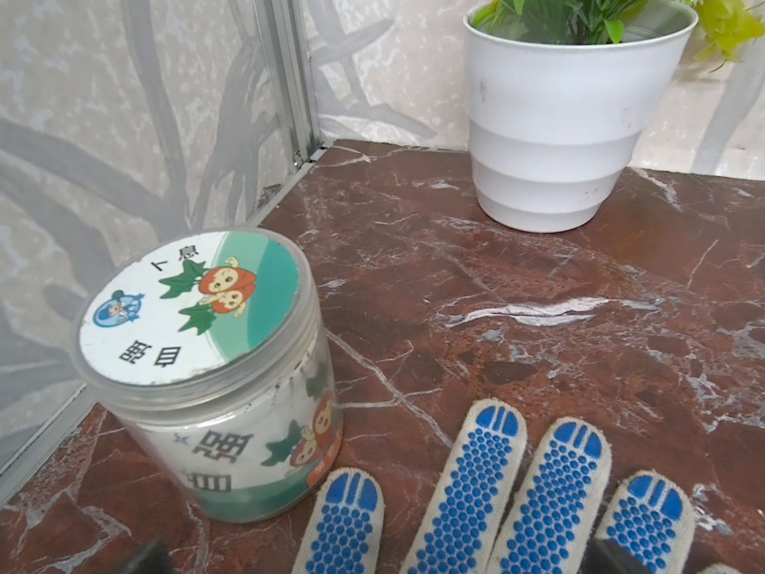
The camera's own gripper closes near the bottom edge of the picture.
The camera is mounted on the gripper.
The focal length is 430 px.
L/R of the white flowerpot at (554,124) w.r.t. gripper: right
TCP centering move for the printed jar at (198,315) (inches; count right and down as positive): (-2.3, -1.0)
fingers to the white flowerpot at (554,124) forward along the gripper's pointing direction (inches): 8.0
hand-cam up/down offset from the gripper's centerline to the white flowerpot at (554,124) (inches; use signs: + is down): -2.9
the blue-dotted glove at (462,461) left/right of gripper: right
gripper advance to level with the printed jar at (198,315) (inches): 2.7
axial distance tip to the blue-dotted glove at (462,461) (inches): 3.3
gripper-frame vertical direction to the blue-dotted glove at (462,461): down
